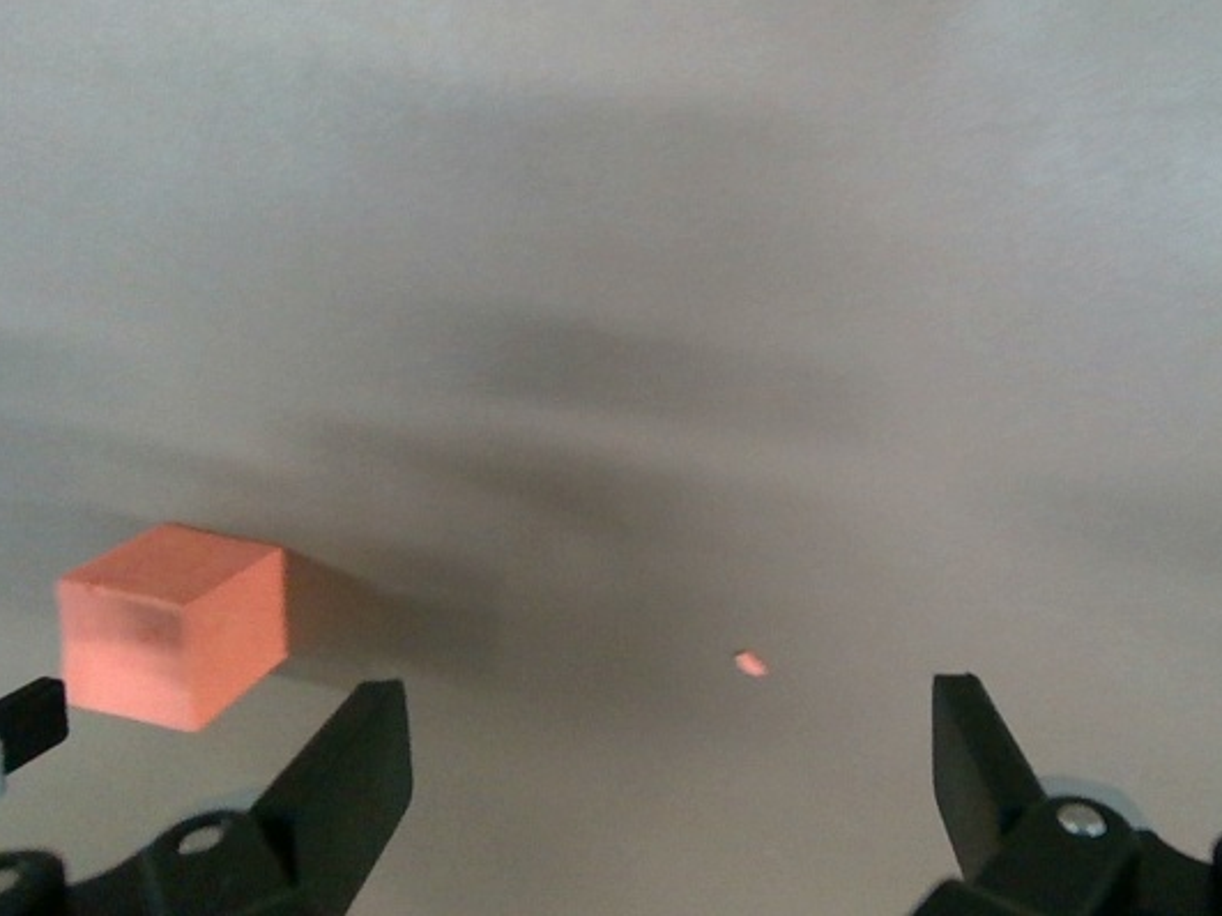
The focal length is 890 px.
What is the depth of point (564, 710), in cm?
41.0
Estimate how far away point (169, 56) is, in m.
0.364
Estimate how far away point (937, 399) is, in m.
0.346
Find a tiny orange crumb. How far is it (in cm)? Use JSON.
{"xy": [753, 666], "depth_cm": 38.9}
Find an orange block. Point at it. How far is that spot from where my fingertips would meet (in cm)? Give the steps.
Where the fingertips would meet: at (672, 691), depth ≈ 16.4 cm
Orange block: at (173, 622), depth ≈ 35.1 cm
Ahead = object depth - fingertip depth = 35.1 - 16.4 = 18.7 cm
Right of the fingertips ≈ -21.1 cm
Down from the fingertips ≈ 4.2 cm
Total distance = √(ahead² + right² + down²) = √(18.7² + (-21.1)² + 4.2²) = 28.5 cm
